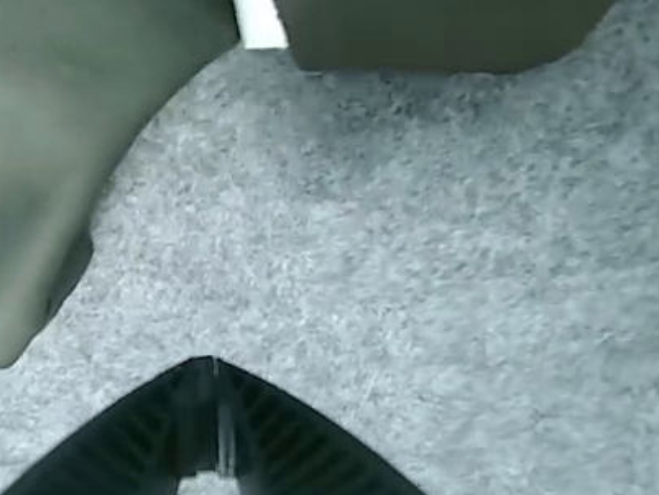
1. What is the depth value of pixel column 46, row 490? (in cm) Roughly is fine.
Maybe 9 centimeters.
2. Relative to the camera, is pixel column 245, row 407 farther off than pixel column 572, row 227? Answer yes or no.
no
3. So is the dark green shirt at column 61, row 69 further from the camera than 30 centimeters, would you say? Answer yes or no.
no
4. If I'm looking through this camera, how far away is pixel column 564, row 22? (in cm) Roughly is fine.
Depth: 15 centimeters.
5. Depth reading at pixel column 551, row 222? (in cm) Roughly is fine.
19 centimeters or so.
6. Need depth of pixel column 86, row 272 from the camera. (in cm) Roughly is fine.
Looks like 18 centimeters.
